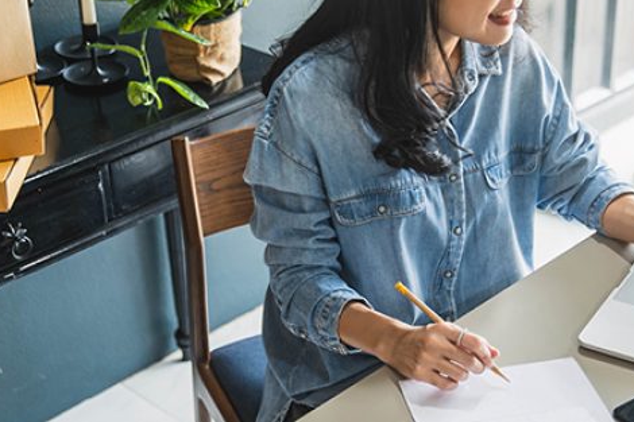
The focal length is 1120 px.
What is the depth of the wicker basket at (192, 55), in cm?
189.5
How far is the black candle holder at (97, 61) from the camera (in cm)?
190.2
